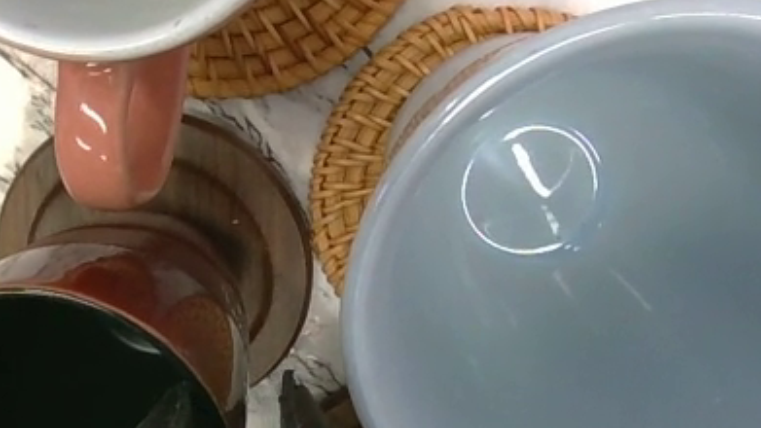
### Should the jaws be shifted right to match up with the grey-white cup near (614, 318)?
(a) Yes (b) No
a

### Distance of the grey-white cup near (614, 318) from the lens?
(a) 28 centimetres (b) 16 centimetres
b

